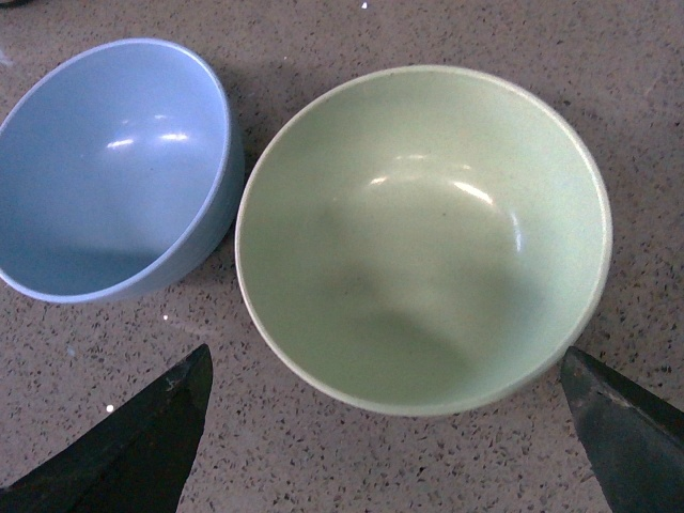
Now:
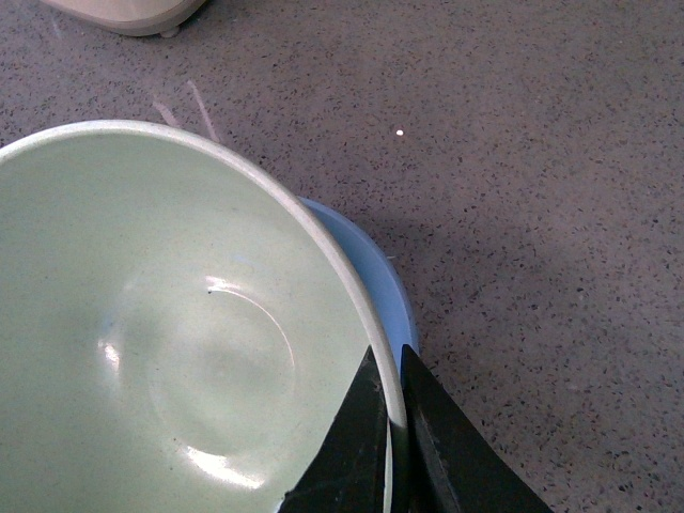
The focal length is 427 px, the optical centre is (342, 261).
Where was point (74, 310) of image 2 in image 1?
out of view
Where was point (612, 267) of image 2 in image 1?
[435, 35]
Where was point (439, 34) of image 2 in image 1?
out of view
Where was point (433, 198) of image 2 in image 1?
[278, 37]
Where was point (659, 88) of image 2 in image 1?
out of view
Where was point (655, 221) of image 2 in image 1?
out of view
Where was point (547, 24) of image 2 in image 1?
out of view
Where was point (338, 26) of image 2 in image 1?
out of view
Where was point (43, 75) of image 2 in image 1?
out of view
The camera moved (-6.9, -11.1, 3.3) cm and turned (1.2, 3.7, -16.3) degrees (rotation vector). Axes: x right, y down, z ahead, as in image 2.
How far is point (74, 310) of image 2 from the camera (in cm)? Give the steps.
In image 1: out of view, so can't triangulate
Depth by eye ≈ 13.8 cm
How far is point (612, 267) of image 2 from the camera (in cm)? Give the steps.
In image 1: (435, 35)
Lens distortion: small
Without the rotation = (435, 35) rotated by (-1.2, -3.7, 16.3) degrees = (463, 80)
Disparity in y = 80 - 267 = -187 px
Pixels from centre = 80 - 261 = -181 px
Depth = (focal length * move down - pixels from centre * move ahead) / disparity = (427 * (-11.1) - (-181) * 3.3) / (-187) = (-4739.7 - (-597.3)) / (-187) = -4142.4 / (-187) = 22.2 cm
